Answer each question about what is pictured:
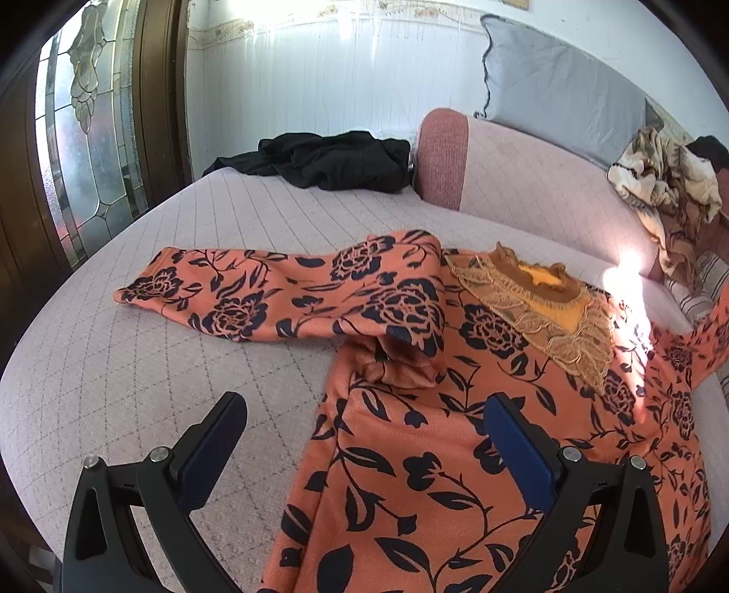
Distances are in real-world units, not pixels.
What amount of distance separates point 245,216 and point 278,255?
15.6 centimetres

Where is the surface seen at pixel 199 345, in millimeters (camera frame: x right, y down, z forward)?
(-137, 28, 204)

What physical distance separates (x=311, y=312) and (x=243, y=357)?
6.5 cm

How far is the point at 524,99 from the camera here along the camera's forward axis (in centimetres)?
45.7

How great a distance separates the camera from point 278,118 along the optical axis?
76.1 cm

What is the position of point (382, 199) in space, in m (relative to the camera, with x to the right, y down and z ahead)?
(0.033, -0.202, 0.475)

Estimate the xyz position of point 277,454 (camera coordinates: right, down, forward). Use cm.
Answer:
(-5.2, 8.7, 14.8)

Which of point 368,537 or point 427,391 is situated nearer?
point 368,537

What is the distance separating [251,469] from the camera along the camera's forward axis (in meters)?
0.14

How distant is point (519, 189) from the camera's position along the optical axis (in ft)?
1.59

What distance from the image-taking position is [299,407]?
0.575 feet

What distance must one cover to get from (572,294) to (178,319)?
1.479 ft

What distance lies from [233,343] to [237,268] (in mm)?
96

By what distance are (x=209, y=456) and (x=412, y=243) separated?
0.759 feet

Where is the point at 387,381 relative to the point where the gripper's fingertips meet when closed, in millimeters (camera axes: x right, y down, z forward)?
(16, 12, 53)

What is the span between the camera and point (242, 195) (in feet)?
1.48

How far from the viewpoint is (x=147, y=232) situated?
358 millimetres

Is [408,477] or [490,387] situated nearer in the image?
[408,477]

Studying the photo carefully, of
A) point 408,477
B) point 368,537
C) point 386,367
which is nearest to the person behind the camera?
point 368,537

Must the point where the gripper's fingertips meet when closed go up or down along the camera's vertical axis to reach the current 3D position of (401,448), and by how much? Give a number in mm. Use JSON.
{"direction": "down", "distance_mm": 47}

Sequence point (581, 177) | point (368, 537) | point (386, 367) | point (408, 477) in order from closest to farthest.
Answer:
1. point (368, 537)
2. point (408, 477)
3. point (386, 367)
4. point (581, 177)

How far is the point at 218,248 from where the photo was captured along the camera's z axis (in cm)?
32.1

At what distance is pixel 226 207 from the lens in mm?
414

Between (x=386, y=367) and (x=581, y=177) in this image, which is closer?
(x=386, y=367)

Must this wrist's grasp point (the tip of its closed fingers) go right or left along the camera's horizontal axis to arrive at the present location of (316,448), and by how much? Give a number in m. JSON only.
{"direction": "left", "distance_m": 0.027}

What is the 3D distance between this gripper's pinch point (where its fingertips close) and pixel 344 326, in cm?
4.9

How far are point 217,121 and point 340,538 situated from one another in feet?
3.92
